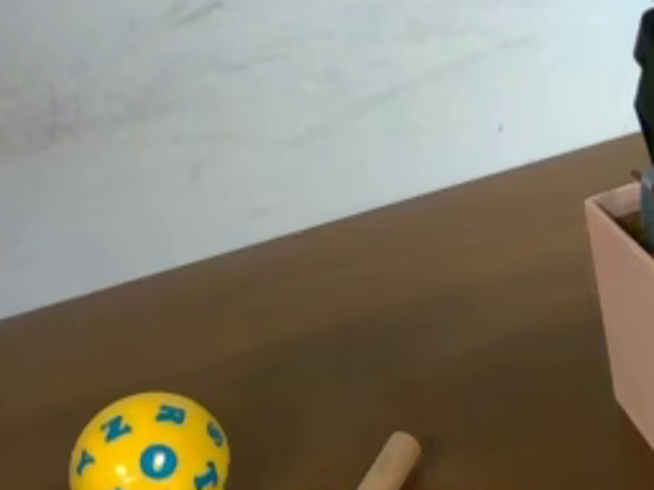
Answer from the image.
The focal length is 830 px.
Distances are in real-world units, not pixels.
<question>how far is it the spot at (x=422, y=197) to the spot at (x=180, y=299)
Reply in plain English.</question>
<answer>It comes to 7.4 in.</answer>
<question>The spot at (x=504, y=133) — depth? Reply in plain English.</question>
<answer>It's about 24.1 in away.</answer>
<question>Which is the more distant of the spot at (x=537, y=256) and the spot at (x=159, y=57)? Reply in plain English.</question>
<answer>That's the spot at (x=159, y=57).</answer>
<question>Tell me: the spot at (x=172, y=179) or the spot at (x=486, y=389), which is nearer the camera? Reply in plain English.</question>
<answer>That would be the spot at (x=486, y=389).</answer>
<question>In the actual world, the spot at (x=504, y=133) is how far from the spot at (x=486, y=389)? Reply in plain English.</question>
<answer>Estimated: 10.6 in.</answer>
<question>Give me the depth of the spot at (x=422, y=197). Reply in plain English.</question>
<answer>It's 24.5 in away.</answer>
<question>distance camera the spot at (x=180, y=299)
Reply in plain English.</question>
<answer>That's 23.3 in.</answer>
